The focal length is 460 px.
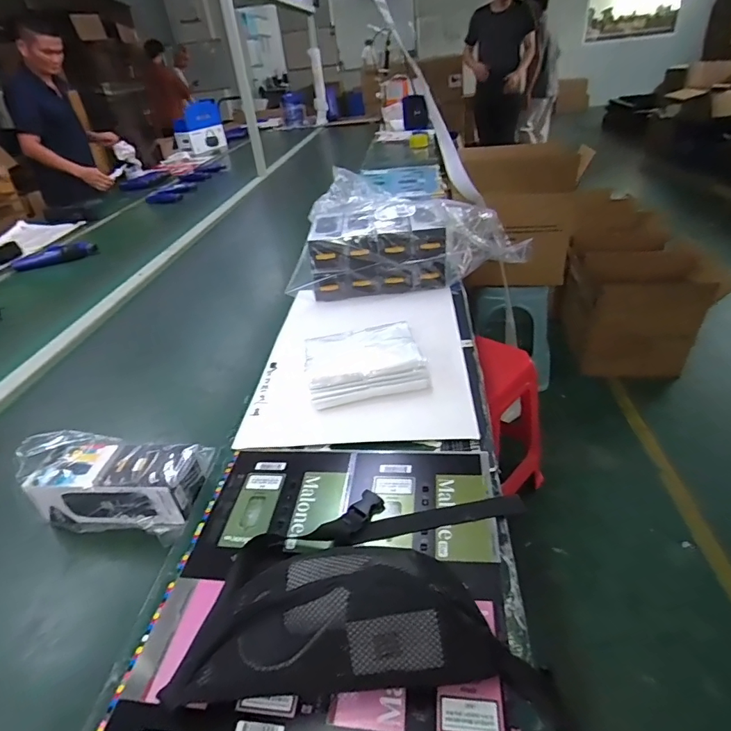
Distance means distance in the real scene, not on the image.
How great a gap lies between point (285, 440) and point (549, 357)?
4.819 ft

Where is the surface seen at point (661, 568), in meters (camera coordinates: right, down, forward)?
(0.814, 0.556, 1.252)

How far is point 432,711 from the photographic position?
1.301 feet

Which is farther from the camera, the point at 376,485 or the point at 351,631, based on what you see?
the point at 376,485

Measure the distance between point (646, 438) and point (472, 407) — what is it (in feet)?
3.92

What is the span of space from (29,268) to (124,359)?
0.82 m

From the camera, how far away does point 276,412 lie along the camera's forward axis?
761 millimetres

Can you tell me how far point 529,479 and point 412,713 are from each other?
117.2 cm

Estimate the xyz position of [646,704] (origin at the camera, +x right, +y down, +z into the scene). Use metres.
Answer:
(0.621, 0.750, 1.008)

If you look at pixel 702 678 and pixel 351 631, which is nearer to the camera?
pixel 351 631

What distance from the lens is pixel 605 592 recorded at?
1143 millimetres

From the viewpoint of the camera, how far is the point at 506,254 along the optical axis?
1.15 m

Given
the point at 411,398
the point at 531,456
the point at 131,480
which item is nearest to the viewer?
the point at 131,480

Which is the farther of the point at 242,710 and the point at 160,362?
the point at 160,362

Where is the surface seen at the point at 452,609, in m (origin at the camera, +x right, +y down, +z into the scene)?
(0.077, 0.217, 0.405)

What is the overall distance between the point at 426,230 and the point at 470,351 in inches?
12.97

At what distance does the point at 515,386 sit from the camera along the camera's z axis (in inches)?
48.59

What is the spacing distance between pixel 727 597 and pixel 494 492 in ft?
3.28

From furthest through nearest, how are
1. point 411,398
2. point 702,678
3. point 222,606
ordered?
point 702,678
point 411,398
point 222,606

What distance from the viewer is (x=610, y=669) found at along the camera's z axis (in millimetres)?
1056

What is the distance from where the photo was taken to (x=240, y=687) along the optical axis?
42.1cm

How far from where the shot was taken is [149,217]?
2.22 meters

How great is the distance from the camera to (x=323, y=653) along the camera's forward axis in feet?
1.43
